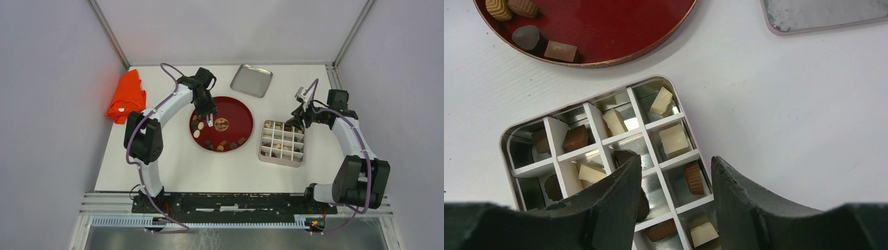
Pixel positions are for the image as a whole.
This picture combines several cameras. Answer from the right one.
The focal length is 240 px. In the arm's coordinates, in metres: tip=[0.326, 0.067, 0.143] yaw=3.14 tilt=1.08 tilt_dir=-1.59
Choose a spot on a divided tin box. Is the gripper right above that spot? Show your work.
Divided tin box: pixel (504, 145)
Where the gripper would land: (673, 167)
Offset right in the image ≈ -0.164 m
Offset up in the image ≈ 0.022 m
Image right, in the arm's axes = (cos(yaw), sin(yaw)) = (cos(3.14), sin(3.14)) = (-1.000, 0.002)
Image up, in the arm's axes = (-sin(yaw), cos(yaw)) = (-0.002, -1.000)
Move = offset right × image right + offset up × image up = -0.164 × (-1.000, 0.002) + 0.022 × (-0.002, -1.000) = (0.164, -0.022) m
Target = tip + move = (0.326, 0.067) + (0.164, -0.022) = (0.490, 0.045) m
Distance to move = √(0.164² + (-0.022)²) = 0.165 m
Lined up (within 0.02 m)? 0.165 ≥ 0.02, so no
